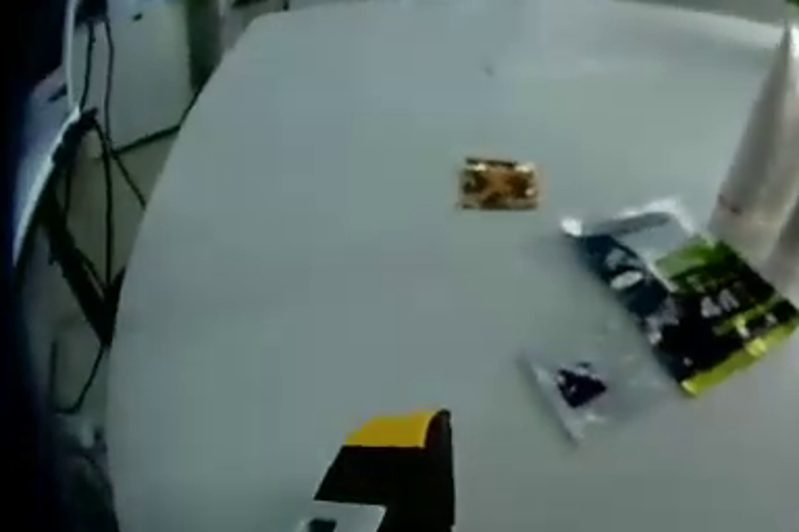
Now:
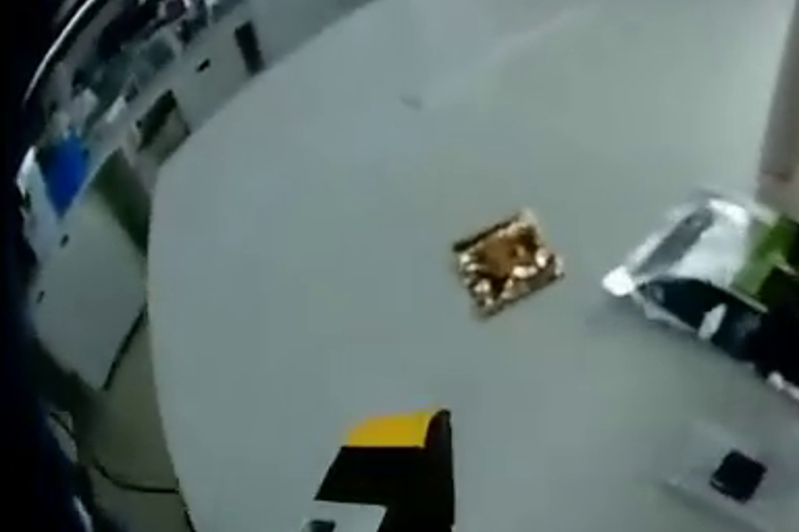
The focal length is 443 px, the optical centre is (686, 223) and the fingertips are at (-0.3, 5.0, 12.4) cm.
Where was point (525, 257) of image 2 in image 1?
[515, 187]
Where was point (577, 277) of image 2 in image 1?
[545, 212]
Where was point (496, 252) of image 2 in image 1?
[495, 177]
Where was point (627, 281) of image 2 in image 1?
[578, 229]
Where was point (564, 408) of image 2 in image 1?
[485, 282]
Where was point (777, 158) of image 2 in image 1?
[731, 193]
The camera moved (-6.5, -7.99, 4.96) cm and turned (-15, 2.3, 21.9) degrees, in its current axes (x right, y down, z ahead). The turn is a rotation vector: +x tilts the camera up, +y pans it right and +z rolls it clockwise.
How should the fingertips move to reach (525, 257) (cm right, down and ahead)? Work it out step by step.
Same point in image 1: (515, 187)
Lens distortion: small
Corrected for the turn = (515, 187) rotated by (15, -2.3, -21.9) degrees = (464, 142)
Shift in y = 142 - 257 = -115 px
Pixels from centre = 142 - 223 = -81 px
Depth = (focal length · move down - pixels from centre · move ahead) / shift = (443 · (-7.99) - (-81) · 4.96) / (-115) = (-3539.57 - (-401.76)) / (-115) = -3137.81 / (-115) = 27.3 cm
Right of the camera ≈ -10.4 cm
Down from the camera ≈ 2.2 cm
From the fingertips = (right, down, depth) - fingertips = (-10.4, 2.2, 27.3) - (-0.3, 5.0, 12.4) = (-10.1, -2.8, 14.9) cm
Is that point where the fingertips would close? no
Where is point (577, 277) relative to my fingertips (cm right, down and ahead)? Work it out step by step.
Same point in image 1: (545, 212)
Lens distortion: small
Corrected for the turn = (545, 212) rotated by (15, -2.3, -21.9) degrees = (506, 155)
Shift in y = 155 - 277 = -122 px
Pixels from centre = 155 - 223 = -68 px
Depth = (focal length · move down - pixels from centre · move ahead) / shift = (443 · (-7.99) - (-68) · 4.96) / (-122) = (-3539.57 - (-337.28)) / (-122) = -3202.29 / (-122) = 26.2 cm
Right of the camera ≈ -6.6 cm
Down from the camera ≈ 3.3 cm
From the fingertips = (right, down, depth) - fingertips = (-6.6, 3.3, 26.2) - (-0.3, 5.0, 12.4) = (-6.3, -1.7, 13.8) cm
Is that point where the fingertips would close? no
